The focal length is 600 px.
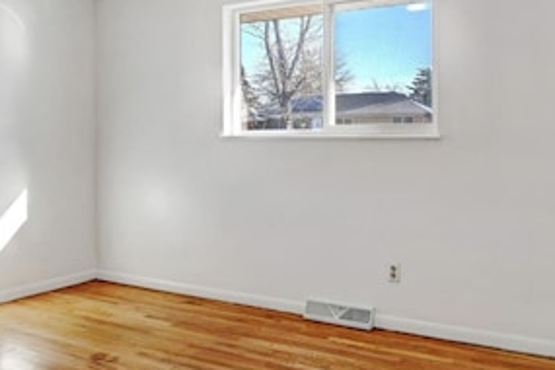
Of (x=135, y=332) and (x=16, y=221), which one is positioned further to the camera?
(x=16, y=221)

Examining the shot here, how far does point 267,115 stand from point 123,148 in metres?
1.39

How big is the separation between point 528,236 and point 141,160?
300 centimetres

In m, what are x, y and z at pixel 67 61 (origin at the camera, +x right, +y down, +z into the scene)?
(-1.73, -1.02, 4.90)

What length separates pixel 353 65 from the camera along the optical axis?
13.0 ft

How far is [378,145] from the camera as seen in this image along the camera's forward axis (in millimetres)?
3785

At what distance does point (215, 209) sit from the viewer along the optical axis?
453 centimetres

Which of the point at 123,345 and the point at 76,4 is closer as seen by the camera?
the point at 123,345

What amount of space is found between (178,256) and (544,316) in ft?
8.72

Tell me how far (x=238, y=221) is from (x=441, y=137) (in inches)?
64.0

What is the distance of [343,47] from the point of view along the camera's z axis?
399 cm

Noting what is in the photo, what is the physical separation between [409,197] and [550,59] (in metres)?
1.12

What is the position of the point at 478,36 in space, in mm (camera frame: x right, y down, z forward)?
(1157, -863, 3395)

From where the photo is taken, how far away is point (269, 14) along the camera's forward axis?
4.32 m

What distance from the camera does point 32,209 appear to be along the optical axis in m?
4.74

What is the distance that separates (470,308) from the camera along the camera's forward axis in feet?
11.7

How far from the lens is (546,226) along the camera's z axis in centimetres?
329

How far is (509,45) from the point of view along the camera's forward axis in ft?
10.9

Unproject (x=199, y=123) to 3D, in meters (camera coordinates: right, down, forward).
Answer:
(-0.59, -0.48, 4.57)

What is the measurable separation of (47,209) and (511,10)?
3.70m

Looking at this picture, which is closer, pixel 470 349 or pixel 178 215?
pixel 470 349
